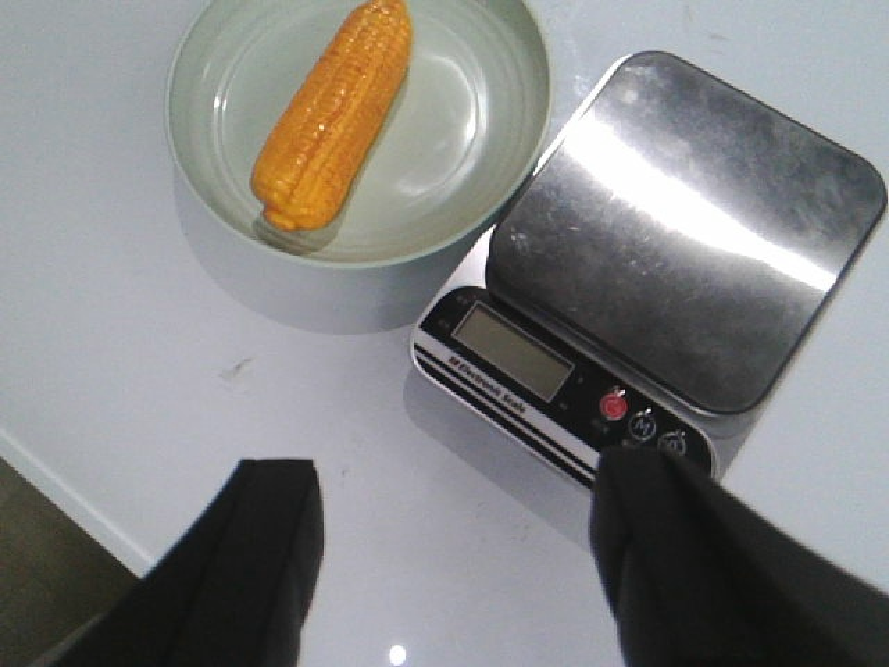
[request] Find the depth of the plate. Use inches.
[reply] 14.4 in
[request] the depth at the scale, in inches?
[reply] 11.9 in
[request] How much length does the scale have, in inches?
[reply] 7.7 in
[request] would the scale be more than 10 in across
[reply] No
